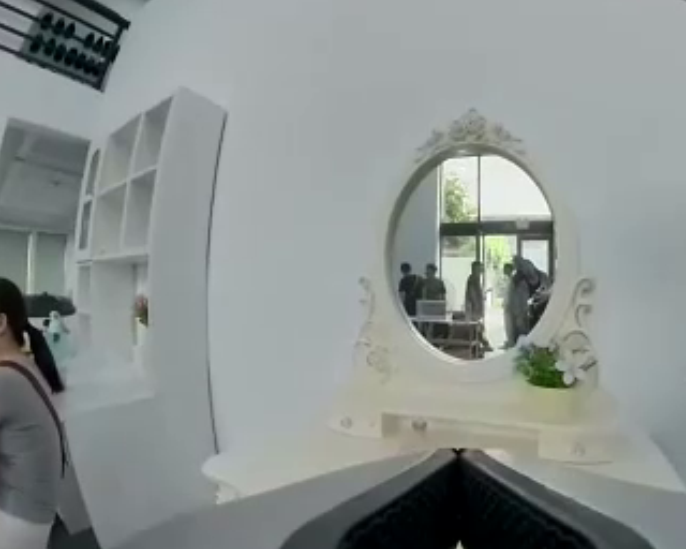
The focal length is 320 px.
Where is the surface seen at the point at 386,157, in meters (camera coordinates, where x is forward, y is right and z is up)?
(0.928, 0.114, 0.342)

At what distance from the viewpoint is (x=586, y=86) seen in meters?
0.624

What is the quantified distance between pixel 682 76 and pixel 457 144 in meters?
0.691

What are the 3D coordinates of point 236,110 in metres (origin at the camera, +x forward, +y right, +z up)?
(1.378, -0.481, 0.684)

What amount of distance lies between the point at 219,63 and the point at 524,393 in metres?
1.895

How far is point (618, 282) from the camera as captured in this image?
566 mm

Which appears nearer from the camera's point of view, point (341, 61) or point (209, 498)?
point (341, 61)

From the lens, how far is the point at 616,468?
1.365 feet

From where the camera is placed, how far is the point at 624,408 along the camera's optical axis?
0.534m

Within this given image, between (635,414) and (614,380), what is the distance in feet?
0.363

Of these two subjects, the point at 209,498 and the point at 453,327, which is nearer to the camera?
the point at 453,327

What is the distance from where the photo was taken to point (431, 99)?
2.831 feet

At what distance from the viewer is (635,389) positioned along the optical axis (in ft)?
1.715

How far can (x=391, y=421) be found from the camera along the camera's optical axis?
29.77 inches

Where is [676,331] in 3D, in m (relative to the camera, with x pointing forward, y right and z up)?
(0.478, 0.757, -0.133)

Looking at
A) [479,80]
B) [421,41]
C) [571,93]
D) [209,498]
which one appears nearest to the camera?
[571,93]

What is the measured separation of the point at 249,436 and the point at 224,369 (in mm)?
273

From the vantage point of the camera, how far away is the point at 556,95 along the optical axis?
26.29 inches

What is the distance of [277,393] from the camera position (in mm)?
1133

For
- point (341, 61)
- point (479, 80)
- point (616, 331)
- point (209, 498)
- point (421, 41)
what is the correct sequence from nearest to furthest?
point (616, 331), point (479, 80), point (421, 41), point (341, 61), point (209, 498)

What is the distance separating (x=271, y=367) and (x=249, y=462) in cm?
46.2

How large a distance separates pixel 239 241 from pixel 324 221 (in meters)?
0.414

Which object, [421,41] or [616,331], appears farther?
[421,41]
